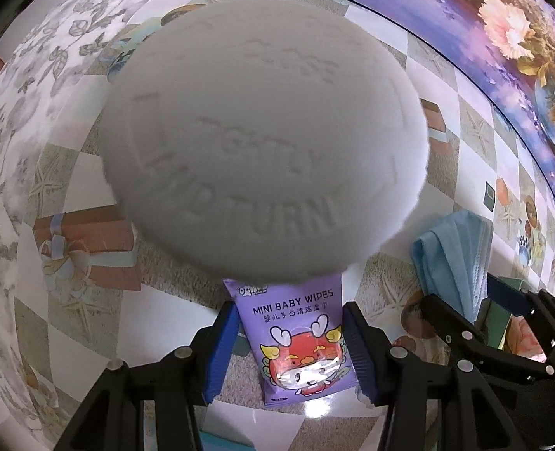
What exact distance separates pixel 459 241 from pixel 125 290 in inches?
8.34

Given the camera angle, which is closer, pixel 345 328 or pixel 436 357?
pixel 345 328

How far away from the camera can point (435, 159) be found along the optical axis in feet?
0.493

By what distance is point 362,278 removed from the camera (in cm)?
13.6

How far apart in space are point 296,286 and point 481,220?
14.8 centimetres

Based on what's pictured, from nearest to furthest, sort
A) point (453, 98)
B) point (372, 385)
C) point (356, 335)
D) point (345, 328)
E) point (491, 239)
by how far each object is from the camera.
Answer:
point (372, 385)
point (356, 335)
point (345, 328)
point (491, 239)
point (453, 98)

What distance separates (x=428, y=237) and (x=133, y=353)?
0.198 metres

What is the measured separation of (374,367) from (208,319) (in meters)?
0.091

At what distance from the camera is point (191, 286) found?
0.121m

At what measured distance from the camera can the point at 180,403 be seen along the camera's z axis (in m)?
0.050

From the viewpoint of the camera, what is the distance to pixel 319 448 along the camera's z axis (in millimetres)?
124

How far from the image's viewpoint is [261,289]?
113mm

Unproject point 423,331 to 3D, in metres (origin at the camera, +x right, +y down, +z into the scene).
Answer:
(0.109, 0.078, 0.141)

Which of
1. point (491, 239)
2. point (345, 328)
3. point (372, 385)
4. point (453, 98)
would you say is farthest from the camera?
point (453, 98)

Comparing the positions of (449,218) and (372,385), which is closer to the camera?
(372,385)

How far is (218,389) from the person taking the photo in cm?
7.2

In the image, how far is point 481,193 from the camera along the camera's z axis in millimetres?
158

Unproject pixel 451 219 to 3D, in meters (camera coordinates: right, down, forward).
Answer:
(0.115, -0.007, 0.128)

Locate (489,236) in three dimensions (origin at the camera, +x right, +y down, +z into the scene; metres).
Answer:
(0.164, 0.004, 0.130)

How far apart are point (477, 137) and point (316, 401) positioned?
27.5 cm

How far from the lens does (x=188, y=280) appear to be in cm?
12.1
